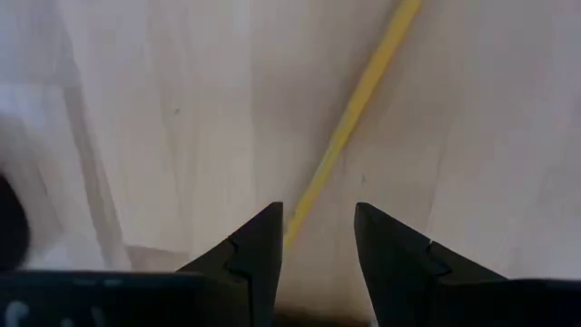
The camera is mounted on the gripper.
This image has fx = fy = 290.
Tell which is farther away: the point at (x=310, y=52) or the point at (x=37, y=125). The point at (x=37, y=125) is more distant.
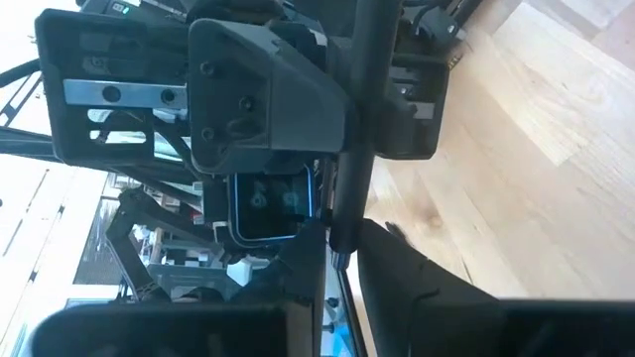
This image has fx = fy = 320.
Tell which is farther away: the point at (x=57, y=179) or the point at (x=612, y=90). The point at (x=57, y=179) is more distant.
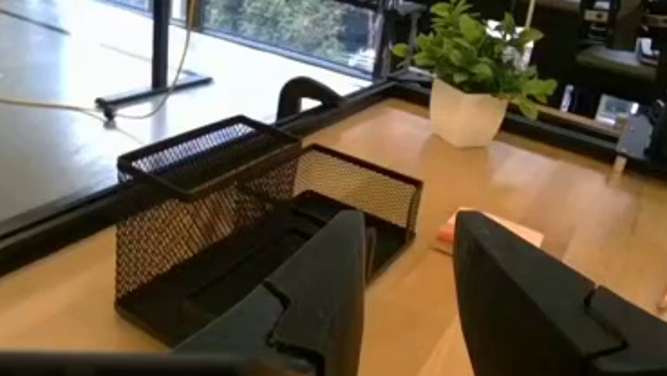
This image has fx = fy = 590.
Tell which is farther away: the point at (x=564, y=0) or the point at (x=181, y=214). The point at (x=564, y=0) is more distant.
